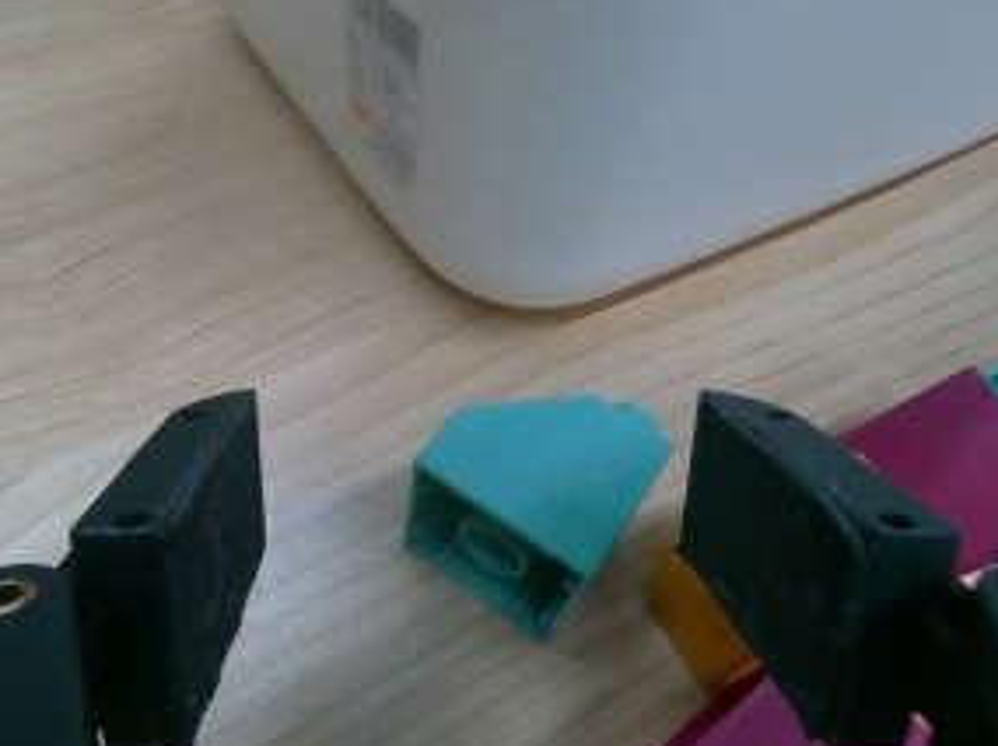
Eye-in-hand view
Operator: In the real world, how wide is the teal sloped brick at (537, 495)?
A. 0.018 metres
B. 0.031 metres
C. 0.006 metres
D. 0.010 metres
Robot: B.
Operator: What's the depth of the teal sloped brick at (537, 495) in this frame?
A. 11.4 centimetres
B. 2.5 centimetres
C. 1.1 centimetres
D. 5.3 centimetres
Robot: A.
